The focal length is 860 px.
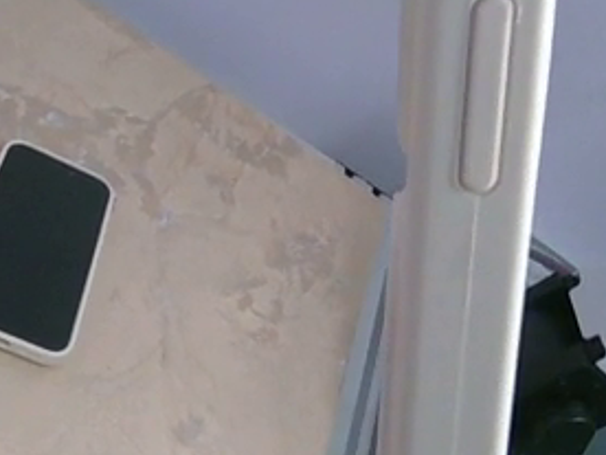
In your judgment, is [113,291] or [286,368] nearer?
[113,291]

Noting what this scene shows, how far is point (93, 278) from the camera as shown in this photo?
50.6 cm

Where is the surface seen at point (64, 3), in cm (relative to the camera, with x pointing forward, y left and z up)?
(67.4, 18.6, 17.4)

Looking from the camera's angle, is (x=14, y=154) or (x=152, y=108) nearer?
(x=14, y=154)

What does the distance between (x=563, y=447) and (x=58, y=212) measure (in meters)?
0.323

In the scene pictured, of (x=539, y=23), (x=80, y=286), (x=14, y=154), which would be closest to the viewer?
(x=539, y=23)

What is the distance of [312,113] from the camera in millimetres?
810

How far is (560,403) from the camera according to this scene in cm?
48.0

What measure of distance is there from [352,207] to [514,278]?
63.3 centimetres

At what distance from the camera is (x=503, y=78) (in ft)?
0.273

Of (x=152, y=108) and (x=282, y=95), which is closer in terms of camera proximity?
(x=152, y=108)

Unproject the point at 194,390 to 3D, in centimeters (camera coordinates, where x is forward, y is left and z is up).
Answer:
(49.6, 6.4, -9.5)

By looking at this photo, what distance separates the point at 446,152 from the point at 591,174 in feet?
2.509

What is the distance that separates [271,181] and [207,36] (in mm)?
180

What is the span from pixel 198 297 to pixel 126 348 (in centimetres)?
7.5

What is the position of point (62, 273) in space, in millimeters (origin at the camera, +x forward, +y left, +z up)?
(480, 137, -26)

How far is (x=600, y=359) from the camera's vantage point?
1.511 ft

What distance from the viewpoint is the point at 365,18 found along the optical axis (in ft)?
2.469

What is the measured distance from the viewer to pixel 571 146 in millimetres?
796

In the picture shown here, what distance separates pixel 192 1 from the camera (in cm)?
76.4

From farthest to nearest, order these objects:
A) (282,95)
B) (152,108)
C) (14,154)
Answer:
(282,95), (152,108), (14,154)

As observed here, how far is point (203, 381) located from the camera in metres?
0.504

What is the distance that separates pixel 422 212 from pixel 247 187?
56.8 cm
